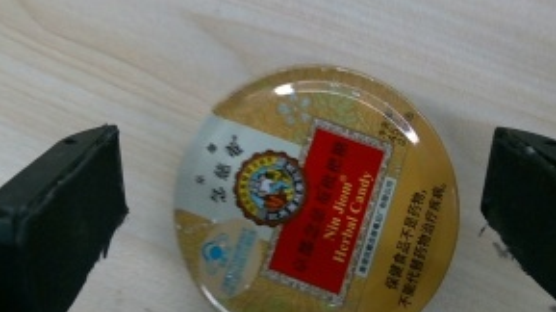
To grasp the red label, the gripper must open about 1.5 cm.
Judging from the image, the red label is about 3.6 cm long.
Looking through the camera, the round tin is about 10.2 cm away.
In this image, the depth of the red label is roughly 10.1 cm.
